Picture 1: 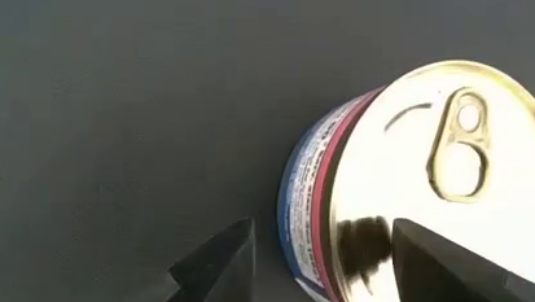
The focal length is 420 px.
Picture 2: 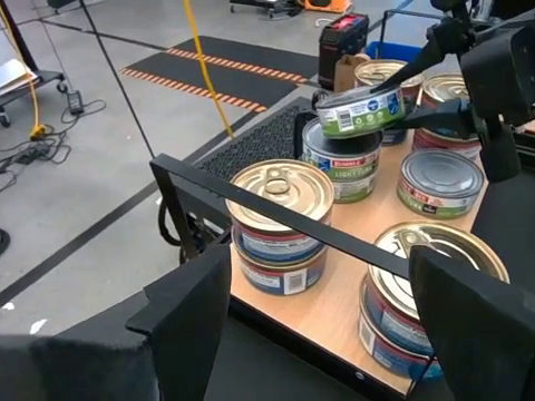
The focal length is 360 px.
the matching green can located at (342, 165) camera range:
36.1 centimetres
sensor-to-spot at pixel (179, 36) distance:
353.3 centimetres
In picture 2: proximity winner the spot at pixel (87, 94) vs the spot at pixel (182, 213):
the spot at pixel (182, 213)
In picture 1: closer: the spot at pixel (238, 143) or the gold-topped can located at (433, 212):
the gold-topped can located at (433, 212)
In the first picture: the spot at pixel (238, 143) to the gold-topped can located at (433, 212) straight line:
6.2 centimetres
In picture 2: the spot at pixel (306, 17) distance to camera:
372.6 centimetres
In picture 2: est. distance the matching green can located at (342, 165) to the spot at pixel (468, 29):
15.6 centimetres
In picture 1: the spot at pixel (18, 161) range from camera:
11.3 centimetres
